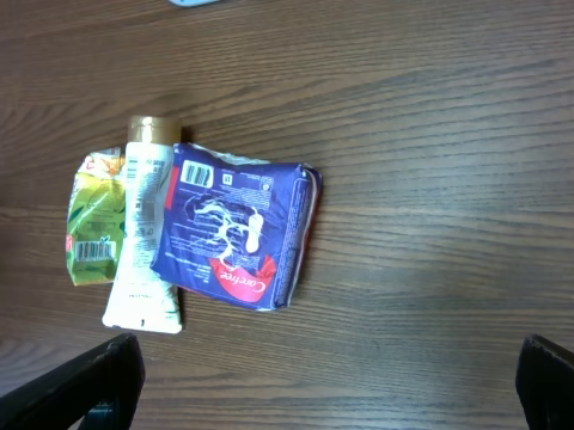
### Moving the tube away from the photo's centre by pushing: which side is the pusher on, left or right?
Right.

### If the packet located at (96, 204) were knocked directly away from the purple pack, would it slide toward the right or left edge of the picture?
Left.

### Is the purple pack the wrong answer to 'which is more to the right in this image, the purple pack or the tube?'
No.

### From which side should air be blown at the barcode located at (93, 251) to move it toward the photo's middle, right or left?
Left.

